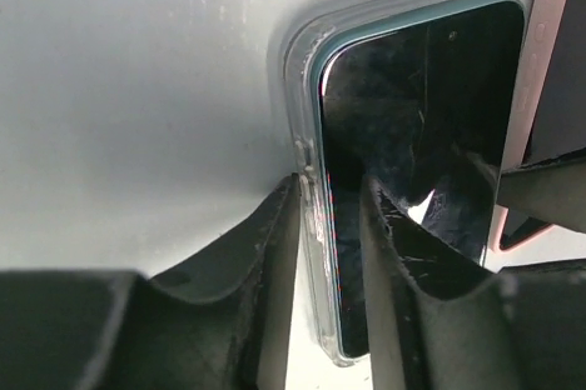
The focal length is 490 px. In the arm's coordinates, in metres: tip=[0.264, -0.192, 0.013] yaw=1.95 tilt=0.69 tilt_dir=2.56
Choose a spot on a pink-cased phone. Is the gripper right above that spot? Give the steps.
Pink-cased phone: at (585, 36)
Spot straight below the gripper: (326, 185)
Error right in the picture ~ 0.120 m
Error up in the picture ~ 0.025 m
Picture right, in the arm's axes = (cos(yaw), sin(yaw)) = (cos(1.95), sin(1.95)) = (-0.370, 0.929)
Picture up, in the arm's axes = (-sin(yaw), cos(yaw)) = (-0.929, -0.370)
Move = error right * picture right + error up * picture up = 0.120 * (-0.370, 0.929) + 0.025 * (-0.929, -0.370) = (-0.068, 0.102) m
New position = tip + move = (0.264, -0.192) + (-0.068, 0.102) = (0.196, -0.090) m
Length of the move = sqrt((-0.068)**2 + 0.102**2) = 0.123 m
Lined up (within 0.02 m)? 0.123 >= 0.02, so no
